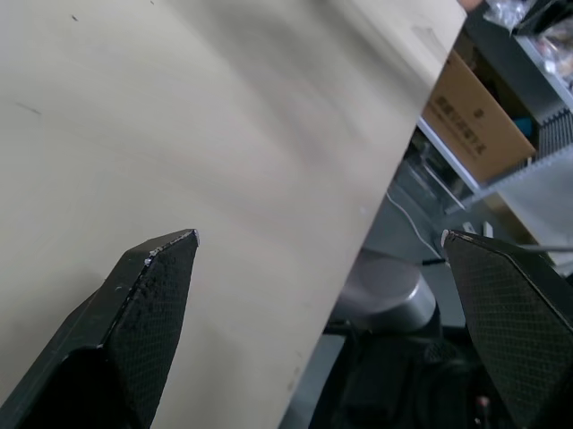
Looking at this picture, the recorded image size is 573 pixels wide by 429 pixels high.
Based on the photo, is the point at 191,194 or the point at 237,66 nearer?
the point at 191,194

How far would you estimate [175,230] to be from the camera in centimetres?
11.5

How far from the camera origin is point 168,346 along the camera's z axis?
0.078 m

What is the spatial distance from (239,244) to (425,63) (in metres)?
0.329

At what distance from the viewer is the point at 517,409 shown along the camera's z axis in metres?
0.069

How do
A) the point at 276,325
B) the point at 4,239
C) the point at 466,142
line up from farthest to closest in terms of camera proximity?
1. the point at 466,142
2. the point at 276,325
3. the point at 4,239

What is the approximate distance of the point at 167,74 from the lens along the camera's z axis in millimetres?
146

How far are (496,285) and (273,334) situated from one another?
2.82 inches

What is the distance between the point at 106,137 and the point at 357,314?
30.6 cm

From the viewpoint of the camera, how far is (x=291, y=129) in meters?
0.179

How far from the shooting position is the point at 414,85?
12.29 inches

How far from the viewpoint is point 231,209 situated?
13.4 centimetres

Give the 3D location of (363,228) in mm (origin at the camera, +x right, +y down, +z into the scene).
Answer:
(36, 8, 177)

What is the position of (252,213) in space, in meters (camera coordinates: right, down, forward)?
(-0.015, 0.000, 0.139)

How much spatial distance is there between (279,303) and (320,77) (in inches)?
5.88

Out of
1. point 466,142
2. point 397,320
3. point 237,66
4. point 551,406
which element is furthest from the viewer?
point 466,142

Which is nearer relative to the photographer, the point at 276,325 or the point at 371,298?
the point at 276,325

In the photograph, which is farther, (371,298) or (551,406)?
(371,298)

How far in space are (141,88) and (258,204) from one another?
6.3 cm

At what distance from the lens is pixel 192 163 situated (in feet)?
0.436

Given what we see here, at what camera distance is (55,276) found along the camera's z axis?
0.091 meters

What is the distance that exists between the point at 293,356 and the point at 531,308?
78mm

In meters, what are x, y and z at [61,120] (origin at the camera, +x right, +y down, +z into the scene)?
(-0.072, -0.029, 0.111)
